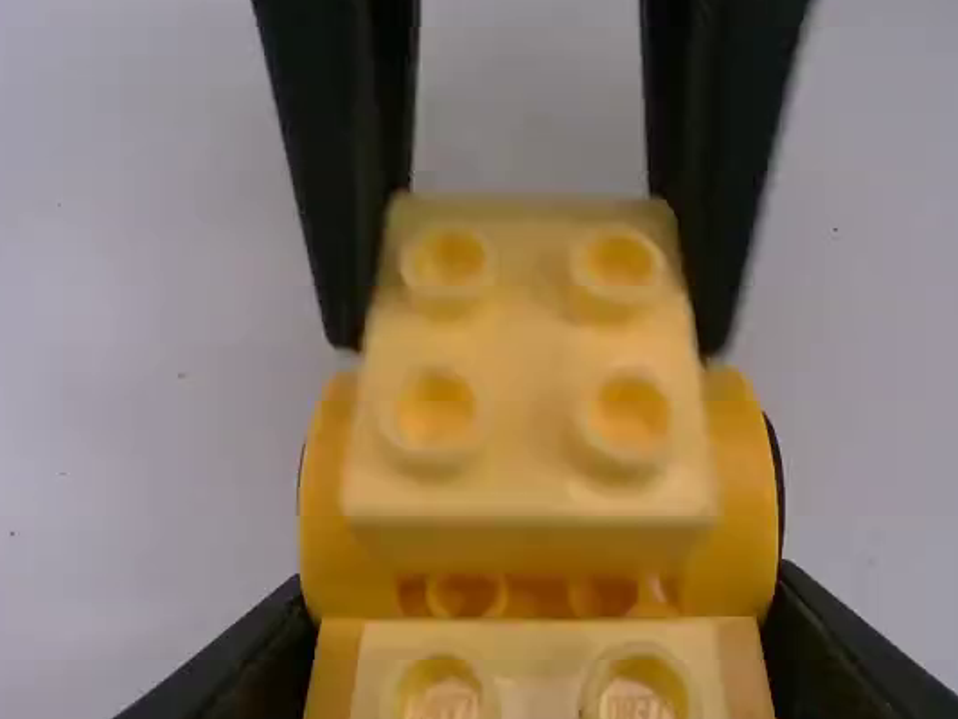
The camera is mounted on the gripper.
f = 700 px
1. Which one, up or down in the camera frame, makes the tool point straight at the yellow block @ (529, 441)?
up
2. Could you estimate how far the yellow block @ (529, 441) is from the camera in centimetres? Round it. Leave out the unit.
6
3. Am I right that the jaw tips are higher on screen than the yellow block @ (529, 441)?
no
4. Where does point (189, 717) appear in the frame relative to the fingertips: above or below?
below
